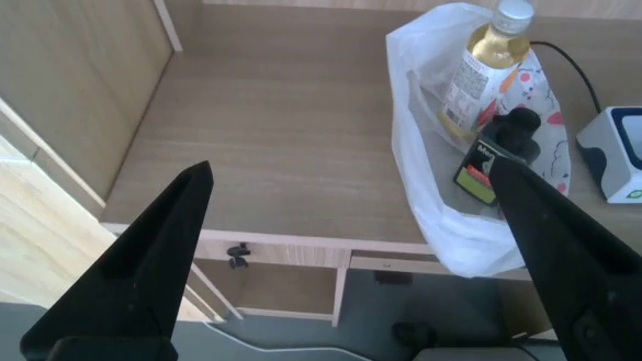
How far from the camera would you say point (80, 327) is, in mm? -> 70 millimetres.
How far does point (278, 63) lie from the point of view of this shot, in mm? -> 606 millimetres.
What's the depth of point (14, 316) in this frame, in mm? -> 1055 millimetres.
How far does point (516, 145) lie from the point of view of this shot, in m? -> 0.383 metres.
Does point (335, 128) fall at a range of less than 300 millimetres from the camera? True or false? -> False.
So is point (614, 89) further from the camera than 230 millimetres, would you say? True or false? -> True.
